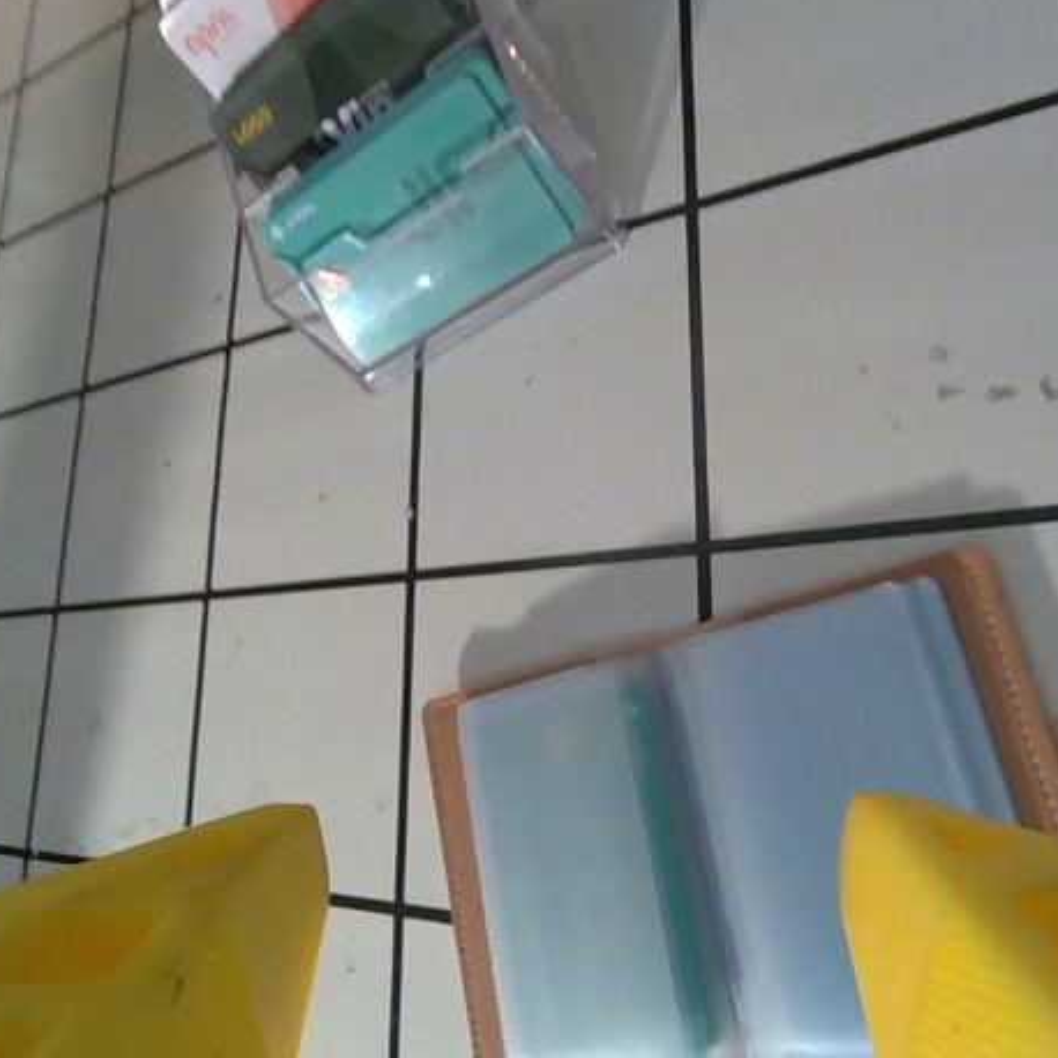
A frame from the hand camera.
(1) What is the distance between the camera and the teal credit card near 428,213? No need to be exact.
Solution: From the viewpoint of this photo, the teal credit card near 428,213 is 27 cm away.
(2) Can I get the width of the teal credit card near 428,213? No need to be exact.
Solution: The real-world width of the teal credit card near 428,213 is close to 6 cm.
